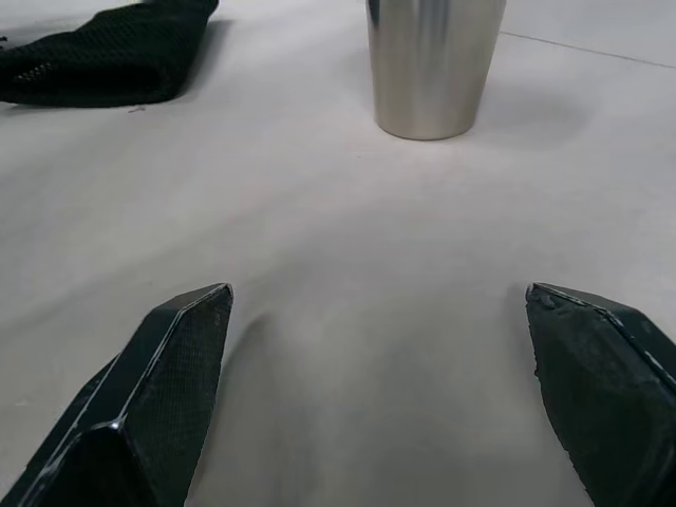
Query: More than 0.05 m between the camera and point (x=264, y=370)? Answer yes or no.
Result: Yes
Query: More than 0.026 m between the camera and point (x=88, y=412)? Answer yes or no.
Result: Yes
Query: More than 0.04 m between the camera and point (x=450, y=454)? Answer yes or no.
Result: Yes
Query: More than 0.068 m between the camera and point (x=502, y=246)? Answer yes or no.
Result: Yes
Query: More than 0.05 m between the camera and point (x=494, y=464)? Answer yes or no.
Result: Yes
